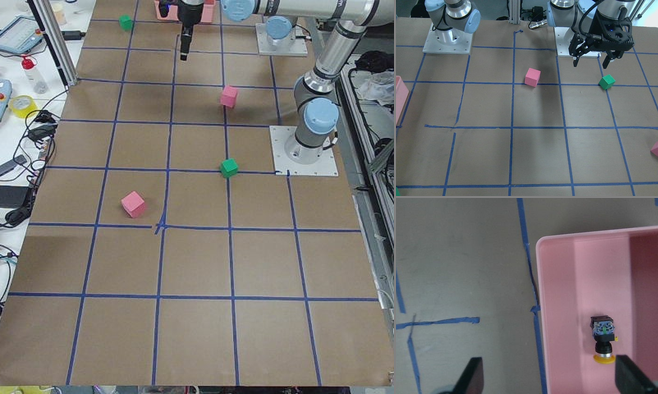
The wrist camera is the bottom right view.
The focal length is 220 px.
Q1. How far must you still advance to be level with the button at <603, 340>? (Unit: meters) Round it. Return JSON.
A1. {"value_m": 0.20}

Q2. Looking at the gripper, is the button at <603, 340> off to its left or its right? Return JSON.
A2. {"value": "right"}

